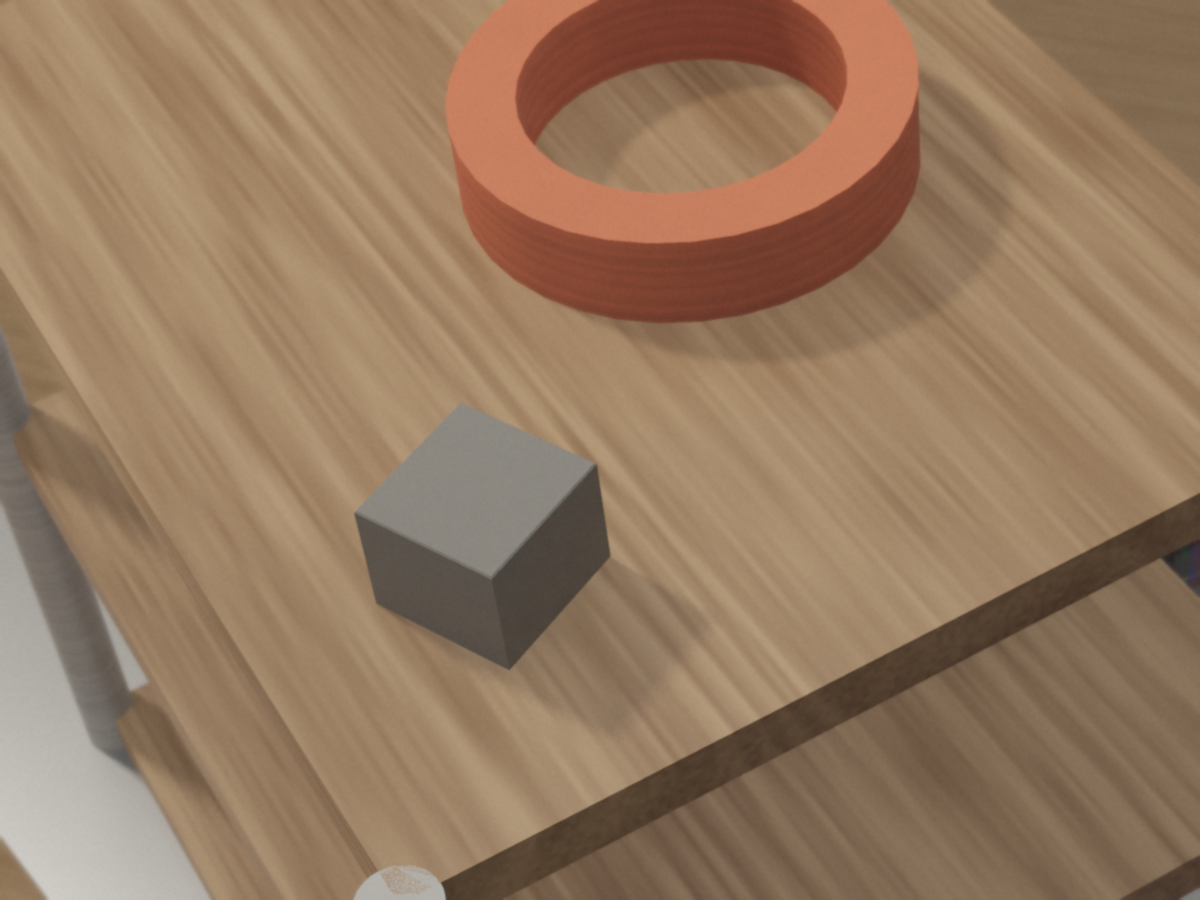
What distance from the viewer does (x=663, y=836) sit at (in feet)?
2.285

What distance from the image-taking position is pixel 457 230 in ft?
2.158

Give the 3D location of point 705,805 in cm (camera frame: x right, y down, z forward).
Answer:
(2.6, 8.8, 70.2)

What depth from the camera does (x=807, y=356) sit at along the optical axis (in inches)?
24.32

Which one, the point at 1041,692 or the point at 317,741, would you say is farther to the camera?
the point at 1041,692

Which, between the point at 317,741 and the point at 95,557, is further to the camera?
the point at 95,557

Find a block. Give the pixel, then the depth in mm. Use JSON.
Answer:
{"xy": [484, 534], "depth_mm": 553}

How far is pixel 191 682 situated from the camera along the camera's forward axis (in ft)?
2.447

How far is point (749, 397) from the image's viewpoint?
611 millimetres

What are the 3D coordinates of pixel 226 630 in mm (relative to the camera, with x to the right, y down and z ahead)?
(-76, 37, 582)

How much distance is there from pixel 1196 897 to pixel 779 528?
0.315m

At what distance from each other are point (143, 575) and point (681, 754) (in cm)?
26.8

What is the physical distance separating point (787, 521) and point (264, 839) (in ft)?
0.629

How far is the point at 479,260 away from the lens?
25.59 inches

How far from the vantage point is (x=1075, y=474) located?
0.586 m

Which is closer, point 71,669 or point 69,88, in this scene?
point 69,88

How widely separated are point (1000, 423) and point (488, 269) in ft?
0.411

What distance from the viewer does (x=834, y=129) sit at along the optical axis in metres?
0.632
